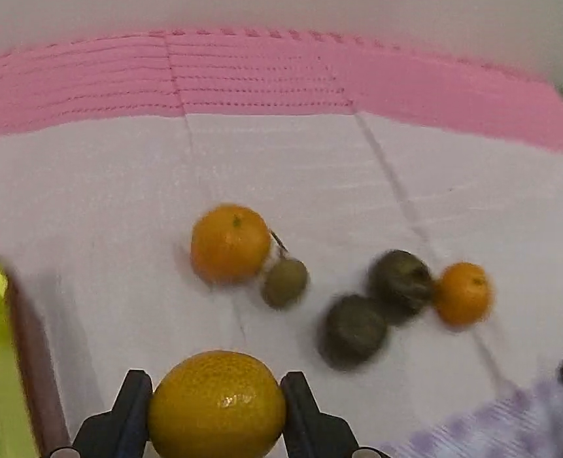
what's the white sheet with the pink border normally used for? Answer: It's normally used to cover a surface such as a table or bed.
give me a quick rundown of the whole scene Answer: A gripper with dark fingers has a yellow-orange citrus fruit between them at the bottom of the view. Beyond it, two orange citrus fruits, a small greenish-brown fruit with a stem and two dark round items sit on a white cloth with a pink border. There's a yellow-green object at the left edge and a purple-and-white checked cloth at the lower right.
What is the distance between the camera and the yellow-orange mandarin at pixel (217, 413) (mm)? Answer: around 93 millimetres
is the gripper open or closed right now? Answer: It's partly open, with its fingers on either side of a yellow-orange fruit.
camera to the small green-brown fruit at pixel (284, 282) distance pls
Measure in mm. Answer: around 219 millimetres
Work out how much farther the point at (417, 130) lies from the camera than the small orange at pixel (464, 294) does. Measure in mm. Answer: around 136 millimetres
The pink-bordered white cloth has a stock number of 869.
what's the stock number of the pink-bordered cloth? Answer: Its stock number is 869.
